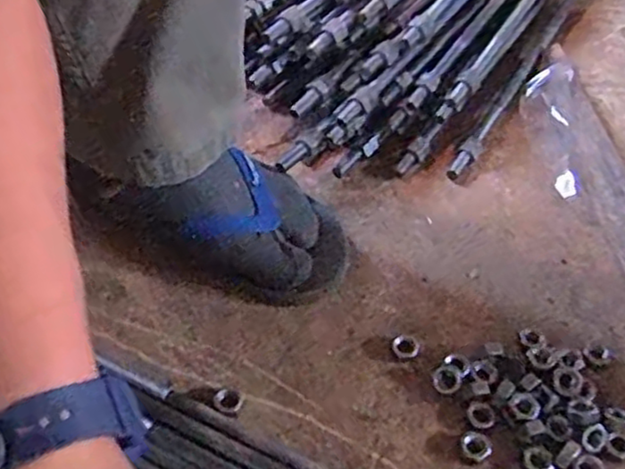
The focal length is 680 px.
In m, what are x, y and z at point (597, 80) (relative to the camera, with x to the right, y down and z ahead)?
(0.300, -0.162, 0.699)

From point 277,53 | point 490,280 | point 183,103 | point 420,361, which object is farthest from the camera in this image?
point 277,53

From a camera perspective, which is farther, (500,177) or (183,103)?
(500,177)

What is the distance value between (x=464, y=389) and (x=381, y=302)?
97 millimetres

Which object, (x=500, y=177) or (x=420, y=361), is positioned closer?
(x=420, y=361)

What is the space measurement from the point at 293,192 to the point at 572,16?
0.429m

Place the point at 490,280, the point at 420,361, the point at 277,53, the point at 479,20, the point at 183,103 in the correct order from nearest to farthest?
the point at 183,103, the point at 420,361, the point at 490,280, the point at 277,53, the point at 479,20

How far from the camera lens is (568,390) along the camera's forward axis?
45.3cm

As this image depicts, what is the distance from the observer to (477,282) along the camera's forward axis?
0.537 m

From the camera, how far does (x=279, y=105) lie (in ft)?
2.167

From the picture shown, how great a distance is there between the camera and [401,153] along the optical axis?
61.3 cm

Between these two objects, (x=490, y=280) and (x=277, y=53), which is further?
(x=277, y=53)

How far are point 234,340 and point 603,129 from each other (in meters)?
0.389

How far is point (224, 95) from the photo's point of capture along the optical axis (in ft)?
1.536

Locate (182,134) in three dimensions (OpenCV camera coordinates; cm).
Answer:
(-8.7, -6.7, 46.1)

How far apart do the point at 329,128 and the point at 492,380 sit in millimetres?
244

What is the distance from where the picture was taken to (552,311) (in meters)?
0.516

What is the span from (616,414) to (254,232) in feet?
0.929

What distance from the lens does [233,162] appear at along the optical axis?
54.4 centimetres

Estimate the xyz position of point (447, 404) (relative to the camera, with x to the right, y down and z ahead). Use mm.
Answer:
(93, 116, 464)

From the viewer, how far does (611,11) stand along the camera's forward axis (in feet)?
2.558

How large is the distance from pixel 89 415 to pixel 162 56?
0.791 feet

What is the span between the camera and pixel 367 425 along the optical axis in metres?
0.462
